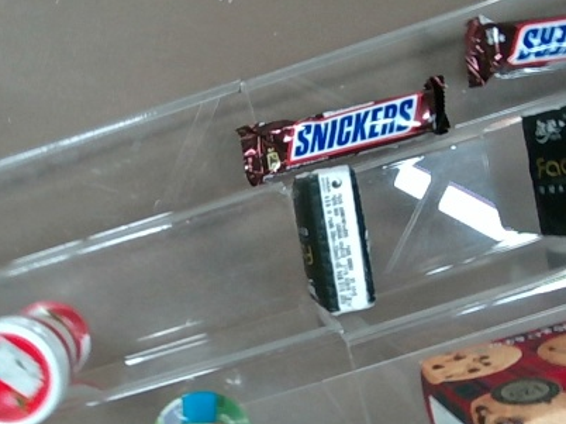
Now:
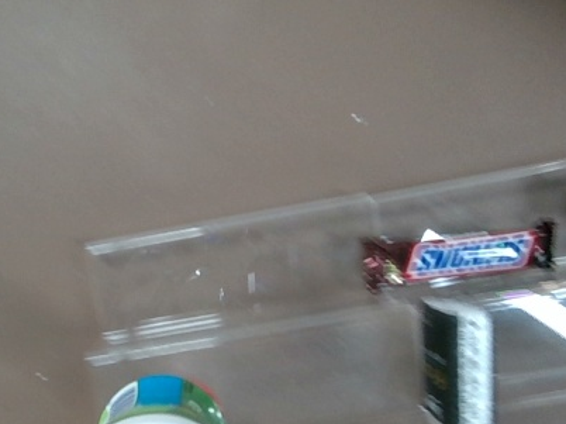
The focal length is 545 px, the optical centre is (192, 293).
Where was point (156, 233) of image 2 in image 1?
[17, 153]
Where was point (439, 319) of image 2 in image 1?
[304, 189]
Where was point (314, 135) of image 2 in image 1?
[175, 20]
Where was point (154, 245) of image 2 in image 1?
[16, 168]
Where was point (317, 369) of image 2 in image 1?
[213, 282]
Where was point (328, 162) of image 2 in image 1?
[194, 49]
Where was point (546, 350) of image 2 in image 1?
[457, 227]
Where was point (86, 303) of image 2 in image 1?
out of view
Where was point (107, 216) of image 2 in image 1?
out of view
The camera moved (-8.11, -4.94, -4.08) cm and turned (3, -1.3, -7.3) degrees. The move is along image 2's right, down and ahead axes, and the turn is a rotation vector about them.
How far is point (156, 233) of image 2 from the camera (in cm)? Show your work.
Same point in image 1: (17, 153)
Lens distortion: small
Corrected for the turn = (17, 153) rotated by (-3, 1.3, 7.3) degrees = (50, 164)
Disparity in x = 50 − 156 = -106 px
Pixels from centre = 50 − 192 = -142 px
Depth = (focal length × move right − pixels from centre × move ahead) ÷ disparity = (545 × (-8.11) − (-142) × (-4.08)) ÷ (-106) = (-4419.95 − 579.36) ÷ (-106) = -4999.31 ÷ (-106) = 47.2 cm
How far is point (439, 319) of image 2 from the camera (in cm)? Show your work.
Same point in image 1: (304, 189)
Lens distortion: small
Corrected for the turn = (304, 189) rotated by (-3, 1.3, 7.3) degrees = (326, 234)
Disparity in x = 326 − 439 = -113 px
Pixels from centre = 326 − 192 = 134 px
Depth = (focal length × move right − pixels from centre × move ahead) ÷ disparity = (545 × (-8.11) − 134 × (-4.08)) ÷ (-113) = (-4419.95 − (-546.72)) ÷ (-113) = -3873.23 ÷ (-113) = 34.3 cm
